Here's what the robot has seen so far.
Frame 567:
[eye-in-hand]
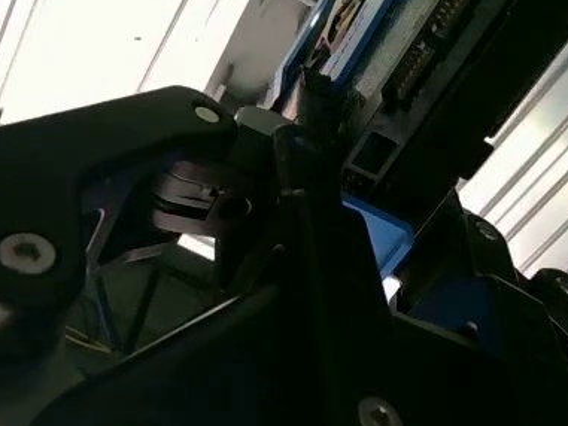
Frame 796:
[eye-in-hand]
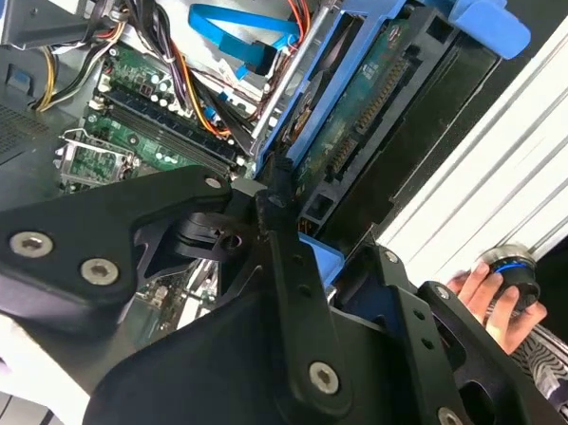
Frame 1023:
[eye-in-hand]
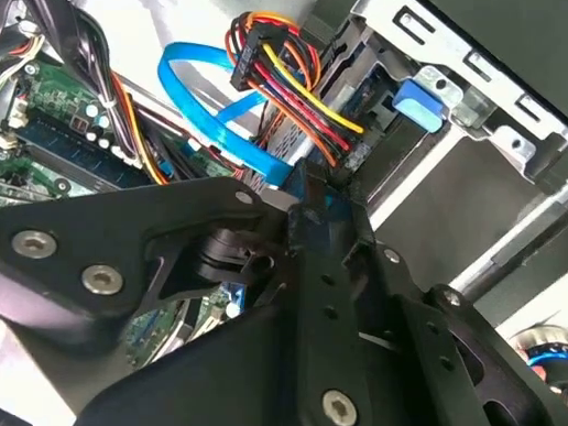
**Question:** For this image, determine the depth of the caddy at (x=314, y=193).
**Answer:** It's 13.8 centimeters away.

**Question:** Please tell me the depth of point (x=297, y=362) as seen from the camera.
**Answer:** I'd estimate 6.9 centimeters.

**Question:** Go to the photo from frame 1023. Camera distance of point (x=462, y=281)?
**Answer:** Point (x=462, y=281) sits about 16.8 centimeters away.

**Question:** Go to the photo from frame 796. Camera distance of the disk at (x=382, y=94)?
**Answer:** I'd estimate 11.2 centimeters.

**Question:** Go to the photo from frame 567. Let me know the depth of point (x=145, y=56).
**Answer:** 50.3 centimeters from the camera.

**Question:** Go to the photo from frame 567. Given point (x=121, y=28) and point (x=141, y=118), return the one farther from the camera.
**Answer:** The farther one is point (x=121, y=28).

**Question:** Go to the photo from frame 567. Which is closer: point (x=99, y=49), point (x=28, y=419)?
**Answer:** Point (x=28, y=419), it seems.

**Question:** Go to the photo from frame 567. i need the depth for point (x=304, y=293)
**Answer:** Roughly 8.6 centimeters from the viewpoint.

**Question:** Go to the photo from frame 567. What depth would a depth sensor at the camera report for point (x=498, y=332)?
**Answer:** 9.5 centimeters from the camera.

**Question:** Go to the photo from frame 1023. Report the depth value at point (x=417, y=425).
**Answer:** Its depth is about 7.6 centimeters.

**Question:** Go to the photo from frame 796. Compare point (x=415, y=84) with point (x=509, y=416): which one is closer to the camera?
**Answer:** Point (x=509, y=416), it seems.

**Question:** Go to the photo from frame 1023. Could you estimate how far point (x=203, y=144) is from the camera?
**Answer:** Depth: 26.0 centimeters.

